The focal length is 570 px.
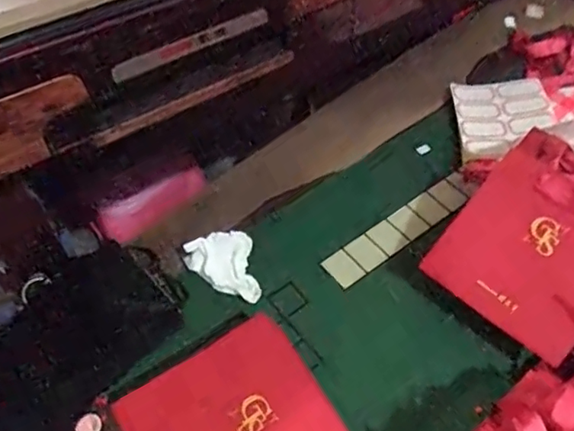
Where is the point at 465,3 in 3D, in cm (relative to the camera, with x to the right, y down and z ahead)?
(22.2, -26.4, 71.3)

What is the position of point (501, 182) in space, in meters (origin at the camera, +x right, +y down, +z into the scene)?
(0.190, -0.029, 0.502)

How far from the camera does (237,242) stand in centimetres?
56.0

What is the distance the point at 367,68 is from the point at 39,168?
1.329ft

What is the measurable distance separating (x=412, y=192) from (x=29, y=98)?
386 millimetres

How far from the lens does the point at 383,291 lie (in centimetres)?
55.8

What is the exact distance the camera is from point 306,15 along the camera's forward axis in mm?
542

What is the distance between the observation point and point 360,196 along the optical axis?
62.1cm

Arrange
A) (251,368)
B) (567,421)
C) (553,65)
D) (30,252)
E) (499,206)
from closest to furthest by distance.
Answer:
(567,421) < (251,368) < (499,206) < (30,252) < (553,65)

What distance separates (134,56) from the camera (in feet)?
1.534

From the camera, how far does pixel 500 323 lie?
0.481 metres

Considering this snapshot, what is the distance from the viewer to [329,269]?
0.573 metres

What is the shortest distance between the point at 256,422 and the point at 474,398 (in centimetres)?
19.2

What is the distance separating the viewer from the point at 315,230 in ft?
1.948

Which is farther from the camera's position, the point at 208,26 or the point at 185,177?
the point at 185,177

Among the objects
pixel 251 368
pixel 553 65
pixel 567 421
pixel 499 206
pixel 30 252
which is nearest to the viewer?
pixel 567 421

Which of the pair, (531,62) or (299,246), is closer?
(299,246)

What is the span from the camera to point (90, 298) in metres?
0.617

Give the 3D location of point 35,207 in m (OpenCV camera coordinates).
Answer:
(-0.227, -0.007, 0.529)

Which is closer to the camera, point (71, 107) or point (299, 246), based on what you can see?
point (71, 107)

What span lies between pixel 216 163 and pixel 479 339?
324mm

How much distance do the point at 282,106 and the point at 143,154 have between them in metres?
0.160

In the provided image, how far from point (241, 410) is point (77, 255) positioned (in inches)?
10.44
